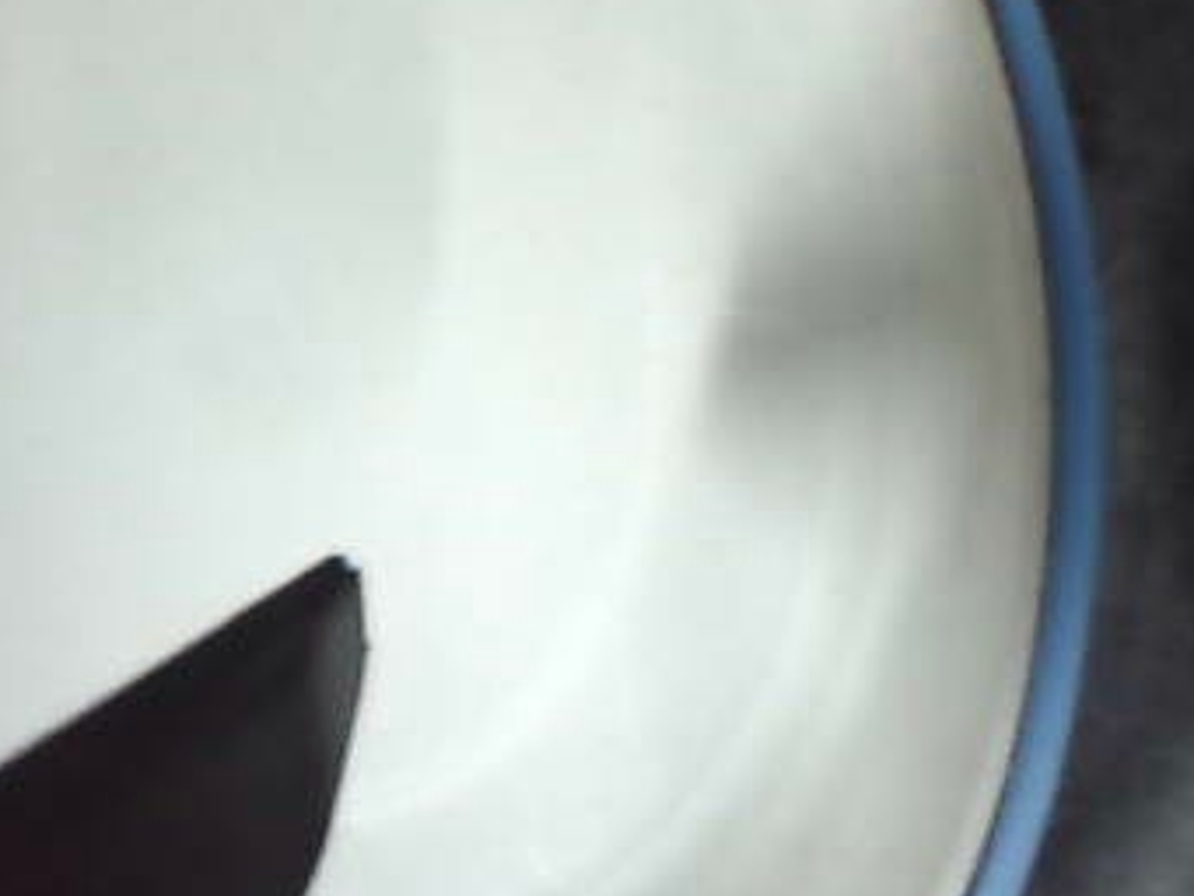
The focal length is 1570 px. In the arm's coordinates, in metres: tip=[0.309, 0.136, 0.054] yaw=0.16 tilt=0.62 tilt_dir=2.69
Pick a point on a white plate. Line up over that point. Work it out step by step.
White plate: at (299, 92)
Going straight down, the gripper lands at: (891, 560)
Error right in the image ≈ -0.069 m
Error up in the image ≈ 0.042 m
Image right, in the arm's axes = (cos(yaw), sin(yaw)) = (cos(0.16), sin(0.16)) = (0.987, 0.159)
Image up, in the arm's axes = (-sin(yaw), cos(yaw)) = (-0.159, 0.987)
Move = error right · image right + error up · image up = -0.069 · (0.987, 0.159) + 0.042 · (-0.159, 0.987) = (-0.075, 0.030) m
Target = tip + move = (0.309, 0.136) + (-0.075, 0.030) = (0.234, 0.166) m
Length of the move = √((-0.075)² + 0.030²) = 0.081 m
Lined up before the move (within 0.02 m)? 0.081 ≥ 0.02, so no
